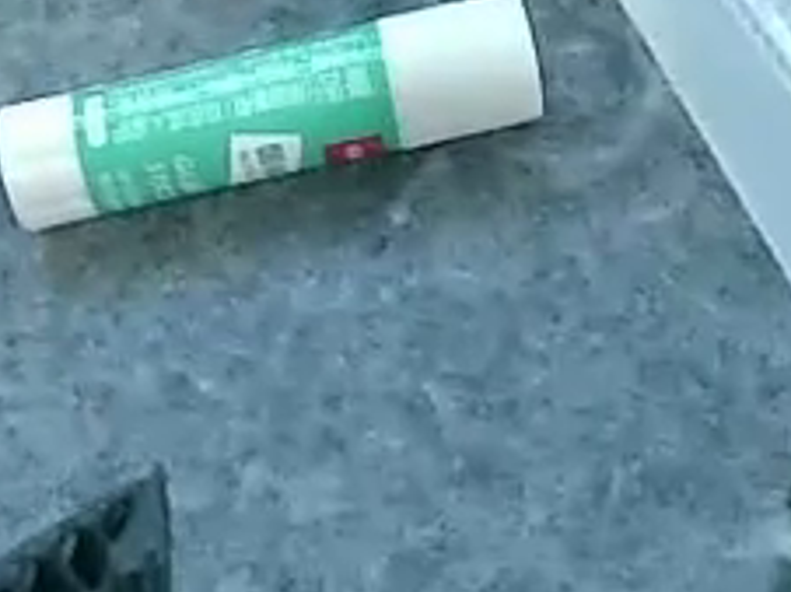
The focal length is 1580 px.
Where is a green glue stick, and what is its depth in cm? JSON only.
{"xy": [428, 75], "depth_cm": 22.4}
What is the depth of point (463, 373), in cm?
22.5
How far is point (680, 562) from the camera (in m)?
0.212
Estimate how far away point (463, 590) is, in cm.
21.6
